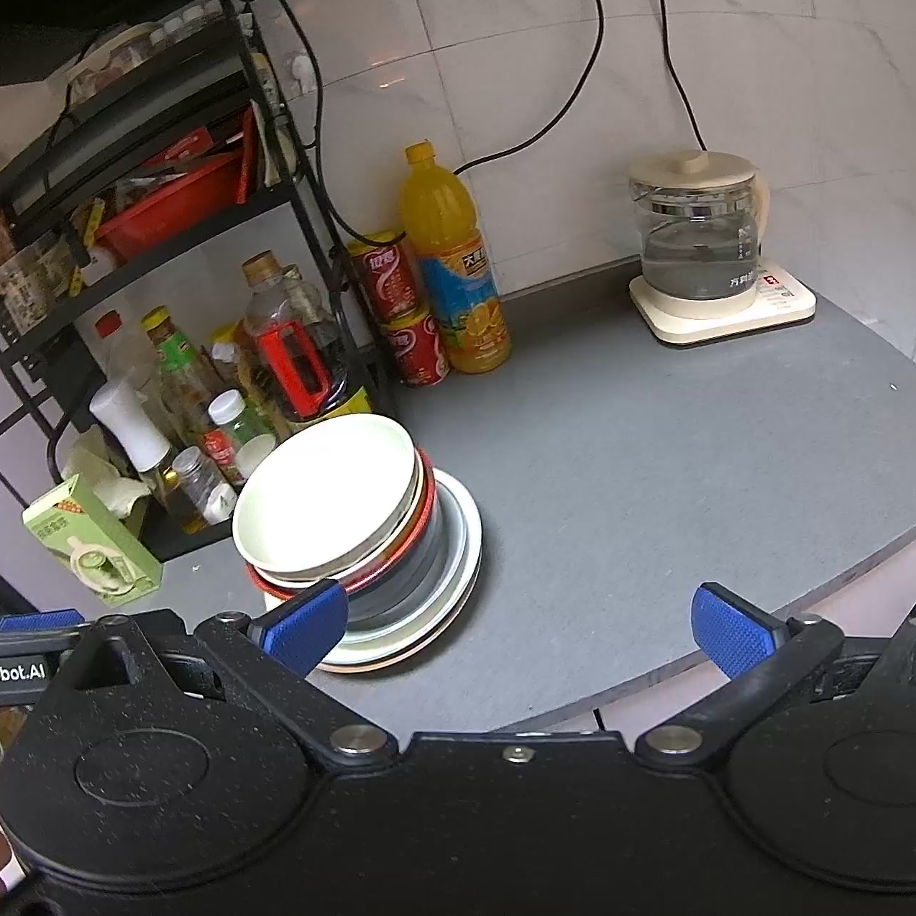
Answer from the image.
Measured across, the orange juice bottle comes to 0.07 m.
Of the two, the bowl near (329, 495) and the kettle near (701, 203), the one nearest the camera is the bowl.
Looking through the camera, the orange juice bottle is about 0.52 m away.
